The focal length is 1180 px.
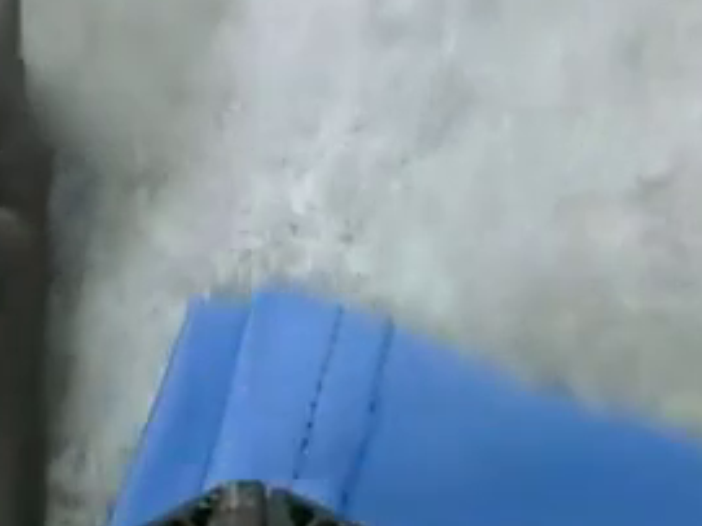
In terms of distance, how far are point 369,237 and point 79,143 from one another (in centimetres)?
4.1

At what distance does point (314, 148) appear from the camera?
16.2 cm

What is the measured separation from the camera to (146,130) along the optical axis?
159 millimetres

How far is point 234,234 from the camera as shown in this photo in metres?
0.161

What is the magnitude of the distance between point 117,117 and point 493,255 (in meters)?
0.055

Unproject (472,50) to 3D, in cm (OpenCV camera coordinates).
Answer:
(1.7, -2.9, 16.4)

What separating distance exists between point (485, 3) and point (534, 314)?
1.71 inches

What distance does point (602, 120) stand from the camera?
0.545 ft

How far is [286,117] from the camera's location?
0.529 ft

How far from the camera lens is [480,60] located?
164 millimetres

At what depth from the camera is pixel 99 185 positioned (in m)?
0.159

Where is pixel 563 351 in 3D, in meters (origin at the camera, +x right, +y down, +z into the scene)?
(0.030, 0.012, 0.166)

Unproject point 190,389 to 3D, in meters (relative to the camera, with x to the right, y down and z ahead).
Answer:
(-0.022, 0.017, 0.159)

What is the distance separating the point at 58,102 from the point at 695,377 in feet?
0.316

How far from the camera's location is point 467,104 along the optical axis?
6.45 inches

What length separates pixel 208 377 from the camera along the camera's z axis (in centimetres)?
15.8

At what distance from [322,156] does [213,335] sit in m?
0.029
